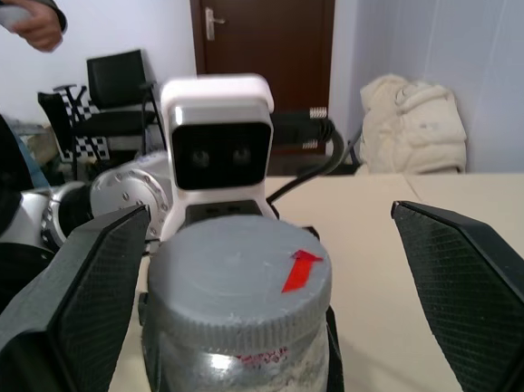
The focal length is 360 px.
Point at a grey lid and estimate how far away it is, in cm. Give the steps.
Location: (218, 276)
Edge pixels: (149, 285), (331, 285)
Apparent span = 331 − 149 = 182 px
True span ≈ 4.5 cm
Depth = focal length × true span ÷ apparent span = 360 × 4.5 ÷ 182 = 8.9 cm
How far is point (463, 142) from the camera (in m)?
1.034
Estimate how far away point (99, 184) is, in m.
0.293
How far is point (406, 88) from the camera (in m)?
1.235
